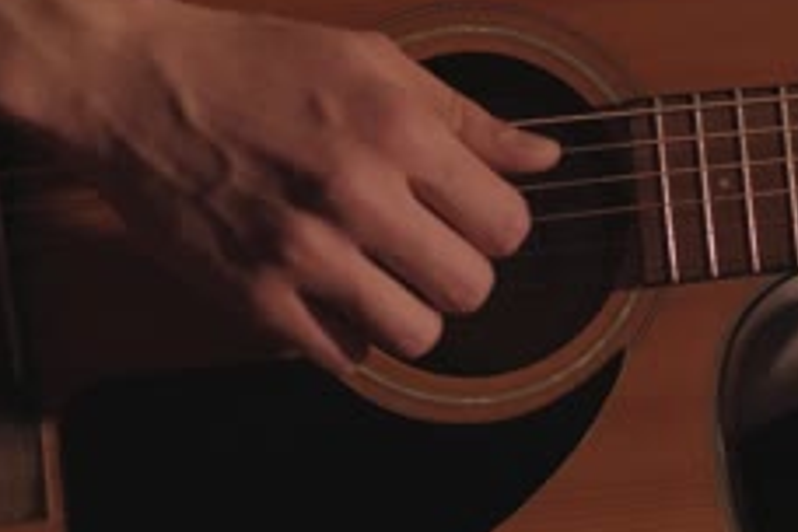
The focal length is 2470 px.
(1) The fret wire @ x=705, y=183: how long? Answer in inches. Tell me briefly.
Solution: It comes to about 2.2 inches.
